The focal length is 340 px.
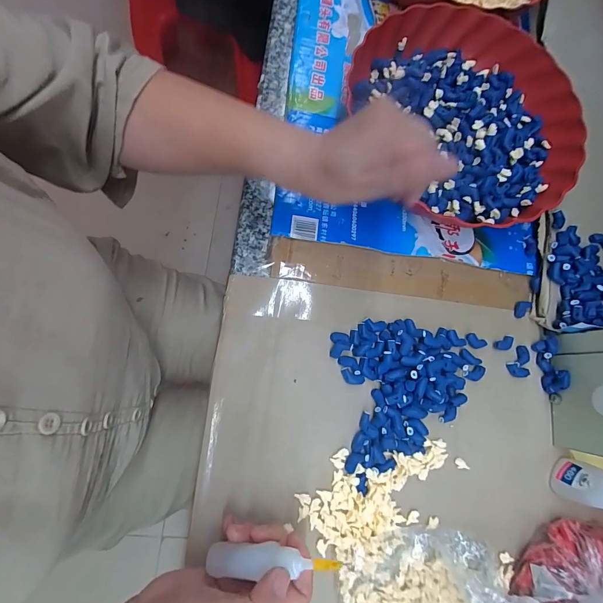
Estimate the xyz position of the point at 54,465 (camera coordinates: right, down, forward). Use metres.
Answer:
(-0.147, 0.098, 0.200)

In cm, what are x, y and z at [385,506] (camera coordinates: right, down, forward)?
(6.9, 16.9, 28.0)

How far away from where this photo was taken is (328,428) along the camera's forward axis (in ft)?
0.964

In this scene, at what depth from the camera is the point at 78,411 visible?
0.216 meters

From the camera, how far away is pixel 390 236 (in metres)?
0.340

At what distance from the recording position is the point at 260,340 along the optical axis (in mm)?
306

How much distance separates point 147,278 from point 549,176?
0.476 meters

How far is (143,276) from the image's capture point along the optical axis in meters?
0.435

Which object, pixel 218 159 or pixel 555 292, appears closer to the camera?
pixel 218 159

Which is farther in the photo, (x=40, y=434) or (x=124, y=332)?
(x=124, y=332)

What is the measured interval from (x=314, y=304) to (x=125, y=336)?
6.48 inches

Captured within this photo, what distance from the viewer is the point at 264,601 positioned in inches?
7.65

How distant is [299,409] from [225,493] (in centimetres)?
8.8

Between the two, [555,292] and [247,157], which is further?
[555,292]

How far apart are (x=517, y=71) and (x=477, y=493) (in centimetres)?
44.7

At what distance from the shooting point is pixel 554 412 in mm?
331

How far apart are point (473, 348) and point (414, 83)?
0.268m

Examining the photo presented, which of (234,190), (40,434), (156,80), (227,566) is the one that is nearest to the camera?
(40,434)

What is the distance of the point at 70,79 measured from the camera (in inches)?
8.70

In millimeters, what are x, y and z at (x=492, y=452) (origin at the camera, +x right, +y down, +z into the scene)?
(177, 141, 317)

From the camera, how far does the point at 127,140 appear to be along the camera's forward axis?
0.270m

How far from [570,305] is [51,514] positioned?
442mm

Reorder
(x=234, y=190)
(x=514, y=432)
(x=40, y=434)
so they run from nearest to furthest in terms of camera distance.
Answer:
(x=40, y=434), (x=514, y=432), (x=234, y=190)
